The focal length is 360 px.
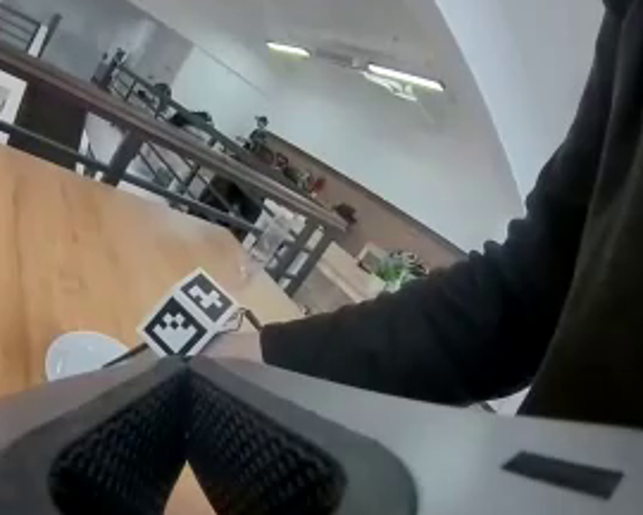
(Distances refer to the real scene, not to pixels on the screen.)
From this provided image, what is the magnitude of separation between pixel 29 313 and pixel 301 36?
20.542 feet

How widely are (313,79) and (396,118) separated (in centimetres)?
185.4

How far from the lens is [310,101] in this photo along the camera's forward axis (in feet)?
20.536

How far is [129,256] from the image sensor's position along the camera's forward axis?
0.702 metres

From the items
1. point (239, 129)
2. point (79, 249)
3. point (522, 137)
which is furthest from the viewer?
point (239, 129)

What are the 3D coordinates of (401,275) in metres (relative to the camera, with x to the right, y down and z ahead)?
(0.443, 0.102, 2.124)

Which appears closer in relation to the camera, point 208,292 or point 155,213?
point 208,292

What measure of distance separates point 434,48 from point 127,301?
2.040 metres

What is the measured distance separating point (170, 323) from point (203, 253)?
27.33 inches

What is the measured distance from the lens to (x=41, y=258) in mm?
483

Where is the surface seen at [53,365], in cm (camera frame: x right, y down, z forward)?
(-30.9, 14.9, 35.7)

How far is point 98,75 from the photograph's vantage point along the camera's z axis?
4.837m

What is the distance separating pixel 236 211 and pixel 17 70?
2.057m

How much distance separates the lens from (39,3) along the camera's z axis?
3.505 metres

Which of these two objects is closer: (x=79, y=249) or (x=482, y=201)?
(x=79, y=249)

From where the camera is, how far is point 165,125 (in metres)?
1.087

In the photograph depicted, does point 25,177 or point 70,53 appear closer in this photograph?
point 25,177

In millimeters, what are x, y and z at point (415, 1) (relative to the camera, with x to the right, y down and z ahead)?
(521, -1148, 1496)

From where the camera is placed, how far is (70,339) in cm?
40.2

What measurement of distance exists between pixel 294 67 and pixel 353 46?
6.228 feet

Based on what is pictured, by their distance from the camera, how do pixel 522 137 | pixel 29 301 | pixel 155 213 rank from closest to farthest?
pixel 29 301 → pixel 155 213 → pixel 522 137

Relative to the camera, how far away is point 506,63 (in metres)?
2.155

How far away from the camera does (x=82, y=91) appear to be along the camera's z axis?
0.794 m
